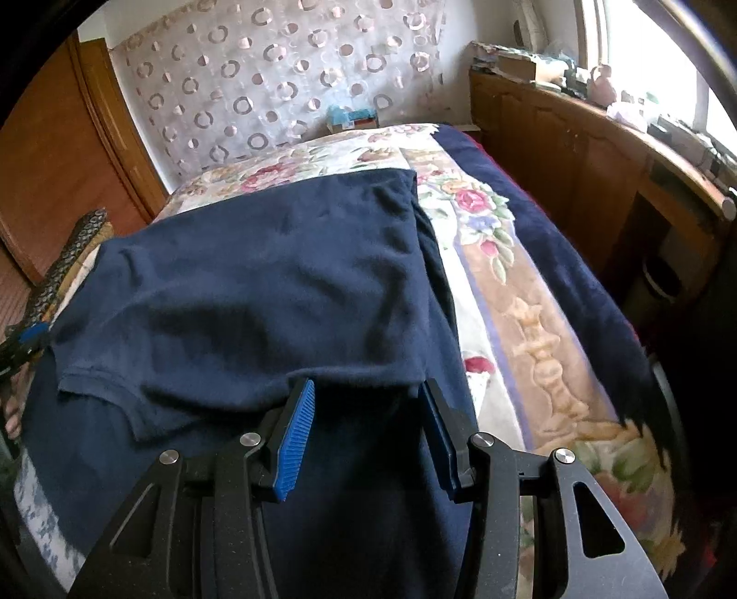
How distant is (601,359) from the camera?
310 millimetres

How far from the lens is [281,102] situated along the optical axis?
4.746 feet

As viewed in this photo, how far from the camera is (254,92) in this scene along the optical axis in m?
1.343

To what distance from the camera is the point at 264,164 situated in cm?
107.1

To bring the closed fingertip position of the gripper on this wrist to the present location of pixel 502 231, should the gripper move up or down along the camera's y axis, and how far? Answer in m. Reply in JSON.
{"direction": "up", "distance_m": 0.210}

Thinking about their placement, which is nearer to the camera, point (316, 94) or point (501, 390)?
point (501, 390)

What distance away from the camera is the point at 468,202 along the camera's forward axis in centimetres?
61.8

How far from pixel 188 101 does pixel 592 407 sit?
7.889 feet

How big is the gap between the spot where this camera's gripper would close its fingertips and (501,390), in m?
0.274

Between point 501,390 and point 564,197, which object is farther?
point 564,197

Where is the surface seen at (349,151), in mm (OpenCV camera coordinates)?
(-63, -623, 966)

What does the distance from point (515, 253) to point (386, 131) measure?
37.08 inches

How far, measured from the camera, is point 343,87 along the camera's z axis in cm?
144.1

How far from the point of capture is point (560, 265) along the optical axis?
17.47 inches

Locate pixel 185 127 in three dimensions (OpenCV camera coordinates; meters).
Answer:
(-1.287, -1.334, 1.393)

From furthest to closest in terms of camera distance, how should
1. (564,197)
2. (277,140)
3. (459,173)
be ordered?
(277,140) → (564,197) → (459,173)

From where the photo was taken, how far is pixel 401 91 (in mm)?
1482

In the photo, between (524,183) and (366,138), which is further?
(524,183)

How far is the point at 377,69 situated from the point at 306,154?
1.043 meters

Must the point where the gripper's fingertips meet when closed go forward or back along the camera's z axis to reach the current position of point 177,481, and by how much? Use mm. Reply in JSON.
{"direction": "back", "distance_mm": 76}

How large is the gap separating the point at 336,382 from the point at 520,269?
18.08 inches

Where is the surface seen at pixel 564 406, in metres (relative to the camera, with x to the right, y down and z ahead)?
(0.259, 0.121, 0.293)

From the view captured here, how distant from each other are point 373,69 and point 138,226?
1669 millimetres

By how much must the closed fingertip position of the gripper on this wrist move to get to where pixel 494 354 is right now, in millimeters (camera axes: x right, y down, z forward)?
(178, 20, 238)

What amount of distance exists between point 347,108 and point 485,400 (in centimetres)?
195.3

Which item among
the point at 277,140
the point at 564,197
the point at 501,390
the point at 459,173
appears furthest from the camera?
the point at 277,140

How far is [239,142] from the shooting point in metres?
1.607
